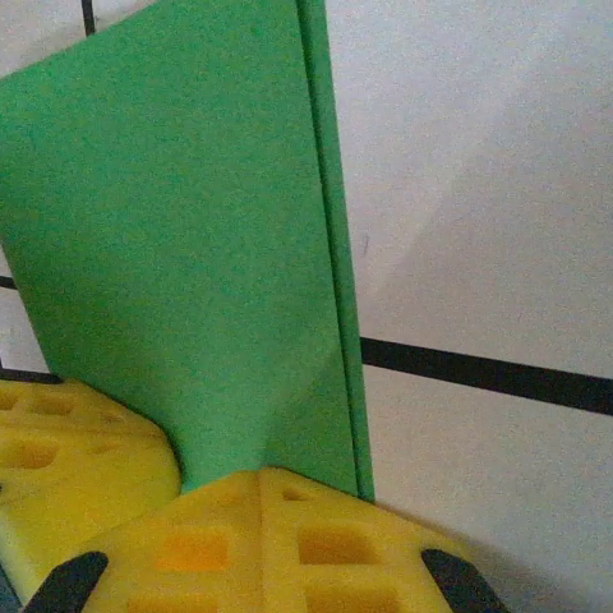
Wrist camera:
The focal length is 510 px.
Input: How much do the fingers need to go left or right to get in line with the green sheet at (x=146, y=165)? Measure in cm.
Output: My estimate is 2.1 cm left.
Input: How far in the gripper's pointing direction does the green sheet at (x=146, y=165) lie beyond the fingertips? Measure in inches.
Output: 1.0 in in the pointing direction.
